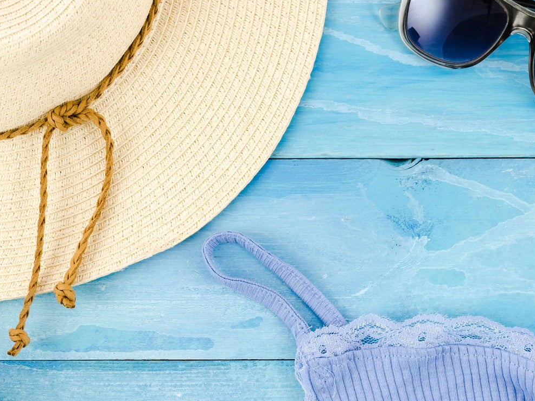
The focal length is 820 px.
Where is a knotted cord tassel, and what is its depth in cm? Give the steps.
Position in the image: (63, 286)
Endpoints: (18, 352), (83, 101)
Size in the image = sqrt((83 - 18)**2 + (352 - 101)**2) = 259 px
Physical size ~ 13.0 cm
Depth = focal length * physical size / size in the image = 820 * 13.0 / 259 = 41.2 cm
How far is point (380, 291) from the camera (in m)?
0.474
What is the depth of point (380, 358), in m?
0.445
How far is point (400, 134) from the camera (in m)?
0.470
